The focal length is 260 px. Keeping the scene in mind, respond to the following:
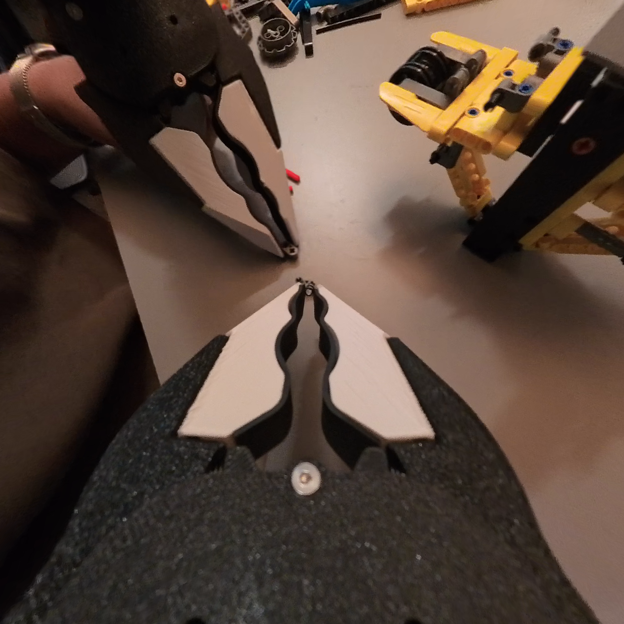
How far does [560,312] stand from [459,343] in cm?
6.8

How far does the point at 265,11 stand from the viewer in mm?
268

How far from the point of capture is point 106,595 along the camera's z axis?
0.038 meters

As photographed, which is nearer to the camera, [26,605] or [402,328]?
[26,605]

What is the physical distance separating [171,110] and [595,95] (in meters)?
0.189

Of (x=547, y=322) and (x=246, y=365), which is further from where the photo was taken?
(x=547, y=322)

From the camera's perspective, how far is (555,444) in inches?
6.06

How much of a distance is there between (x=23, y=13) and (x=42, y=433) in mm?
1095

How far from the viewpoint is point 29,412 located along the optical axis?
156mm

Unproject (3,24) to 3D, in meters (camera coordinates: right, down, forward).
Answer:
(-0.742, -0.691, 0.629)

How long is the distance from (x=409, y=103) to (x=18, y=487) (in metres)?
0.306

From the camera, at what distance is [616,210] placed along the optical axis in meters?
0.113

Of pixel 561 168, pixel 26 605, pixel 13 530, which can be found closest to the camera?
pixel 26 605

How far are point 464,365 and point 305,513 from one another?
0.524 ft

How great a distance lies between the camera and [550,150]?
113 millimetres

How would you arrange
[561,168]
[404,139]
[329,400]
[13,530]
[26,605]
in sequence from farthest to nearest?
[404,139] → [13,530] → [561,168] → [329,400] → [26,605]

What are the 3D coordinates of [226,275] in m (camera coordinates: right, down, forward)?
(-0.069, -0.029, 0.209)

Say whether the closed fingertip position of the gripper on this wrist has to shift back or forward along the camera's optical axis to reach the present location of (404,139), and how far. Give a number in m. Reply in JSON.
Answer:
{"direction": "forward", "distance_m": 0.068}

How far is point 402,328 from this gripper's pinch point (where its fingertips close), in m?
0.074

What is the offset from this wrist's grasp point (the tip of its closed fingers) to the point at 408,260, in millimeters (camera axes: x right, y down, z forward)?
(72, -24, 41)

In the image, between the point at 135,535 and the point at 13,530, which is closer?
the point at 135,535

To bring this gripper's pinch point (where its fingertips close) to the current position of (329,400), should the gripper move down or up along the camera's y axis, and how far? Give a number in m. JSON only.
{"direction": "down", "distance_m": 0.039}

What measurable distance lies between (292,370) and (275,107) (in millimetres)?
242

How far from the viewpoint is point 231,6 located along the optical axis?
0.285 meters

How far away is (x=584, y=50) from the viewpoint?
6.4 centimetres

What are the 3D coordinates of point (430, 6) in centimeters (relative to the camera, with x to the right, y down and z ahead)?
(11.3, -29.1, 24.9)

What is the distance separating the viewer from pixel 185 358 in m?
0.195
